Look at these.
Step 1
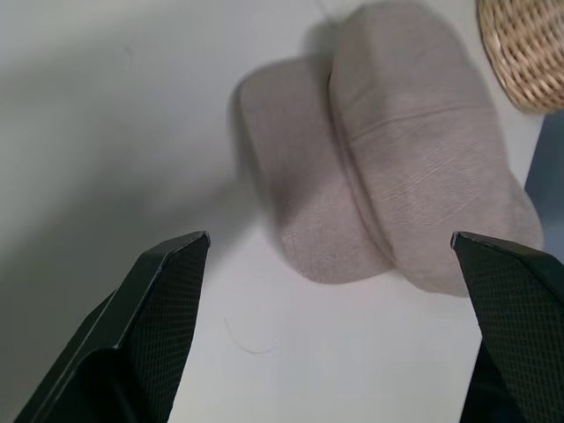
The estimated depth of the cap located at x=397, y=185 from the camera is 161mm.
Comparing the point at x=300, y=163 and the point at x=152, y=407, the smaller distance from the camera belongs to the point at x=152, y=407.
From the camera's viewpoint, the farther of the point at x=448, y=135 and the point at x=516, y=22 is the point at x=516, y=22.
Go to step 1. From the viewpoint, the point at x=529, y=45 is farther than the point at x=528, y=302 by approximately 281mm.
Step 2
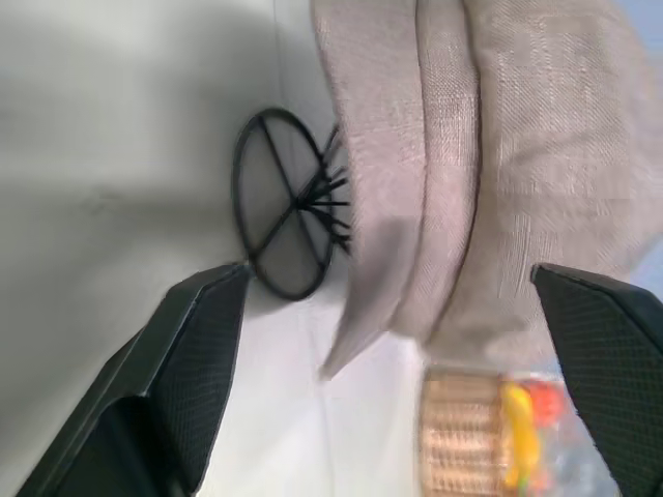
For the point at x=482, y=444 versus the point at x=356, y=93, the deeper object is the point at x=482, y=444.
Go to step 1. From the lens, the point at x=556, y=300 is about 64mm away.
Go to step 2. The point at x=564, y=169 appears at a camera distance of 130mm.
